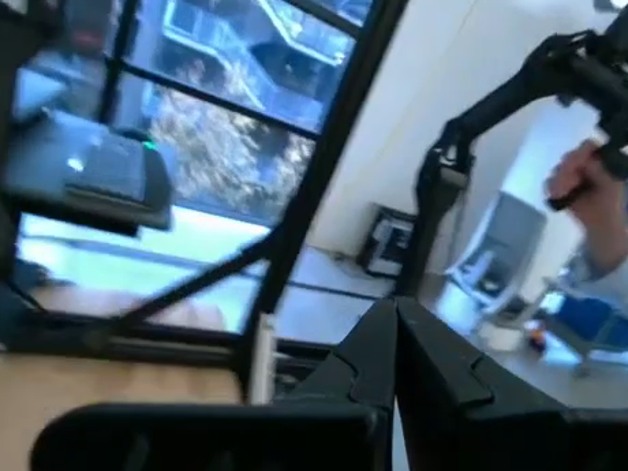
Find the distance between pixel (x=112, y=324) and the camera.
0.66 m
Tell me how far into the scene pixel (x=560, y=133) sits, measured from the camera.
2.63 m
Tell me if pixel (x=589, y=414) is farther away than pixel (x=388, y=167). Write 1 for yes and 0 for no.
0
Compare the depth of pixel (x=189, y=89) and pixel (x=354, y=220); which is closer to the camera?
pixel (x=189, y=89)
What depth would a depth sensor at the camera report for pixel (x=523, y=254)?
2.87 m
